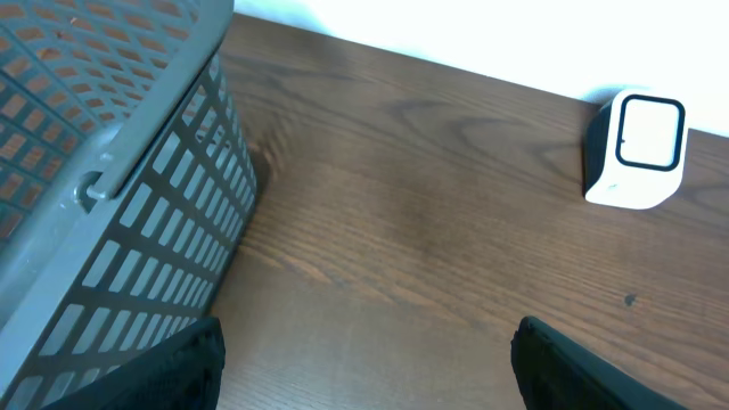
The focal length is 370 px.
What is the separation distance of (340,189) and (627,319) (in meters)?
0.371

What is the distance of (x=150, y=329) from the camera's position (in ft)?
0.909

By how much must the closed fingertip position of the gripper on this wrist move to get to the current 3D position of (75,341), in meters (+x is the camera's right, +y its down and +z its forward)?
(-0.156, 0.039, 0.102)

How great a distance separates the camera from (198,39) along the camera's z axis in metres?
0.201

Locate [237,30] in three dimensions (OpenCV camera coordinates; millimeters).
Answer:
(-201, -272, 571)

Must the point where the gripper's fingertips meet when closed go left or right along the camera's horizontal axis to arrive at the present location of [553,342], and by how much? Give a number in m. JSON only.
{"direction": "right", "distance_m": 0.040}

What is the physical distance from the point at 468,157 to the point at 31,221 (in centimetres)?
52.9

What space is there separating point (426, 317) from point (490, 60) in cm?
36.2

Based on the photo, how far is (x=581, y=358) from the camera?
0.070 metres

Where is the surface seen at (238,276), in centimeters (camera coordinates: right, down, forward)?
(-15.1, 8.3, 43.5)

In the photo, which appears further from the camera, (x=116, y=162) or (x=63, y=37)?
(x=63, y=37)

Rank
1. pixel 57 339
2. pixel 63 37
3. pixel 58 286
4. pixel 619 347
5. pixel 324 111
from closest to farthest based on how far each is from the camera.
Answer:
pixel 58 286
pixel 57 339
pixel 63 37
pixel 619 347
pixel 324 111

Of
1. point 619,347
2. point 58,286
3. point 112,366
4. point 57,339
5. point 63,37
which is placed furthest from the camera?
point 619,347

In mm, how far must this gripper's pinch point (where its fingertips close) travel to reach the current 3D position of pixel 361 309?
338

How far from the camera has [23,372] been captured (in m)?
0.150

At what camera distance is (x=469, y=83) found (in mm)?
538

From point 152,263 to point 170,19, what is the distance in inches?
7.23

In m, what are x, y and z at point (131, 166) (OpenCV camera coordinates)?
(-0.112, -0.018, 0.175)

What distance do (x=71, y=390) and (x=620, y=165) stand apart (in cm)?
52.7

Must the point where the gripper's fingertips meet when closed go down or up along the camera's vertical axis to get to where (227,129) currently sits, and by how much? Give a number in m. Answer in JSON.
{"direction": "up", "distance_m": 0.094}

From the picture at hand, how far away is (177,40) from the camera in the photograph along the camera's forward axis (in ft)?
0.979

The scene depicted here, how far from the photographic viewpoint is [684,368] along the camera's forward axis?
404 mm

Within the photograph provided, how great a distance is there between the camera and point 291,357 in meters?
0.404

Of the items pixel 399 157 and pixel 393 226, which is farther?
pixel 399 157

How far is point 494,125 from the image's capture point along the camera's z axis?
513 millimetres

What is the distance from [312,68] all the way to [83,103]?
0.942ft
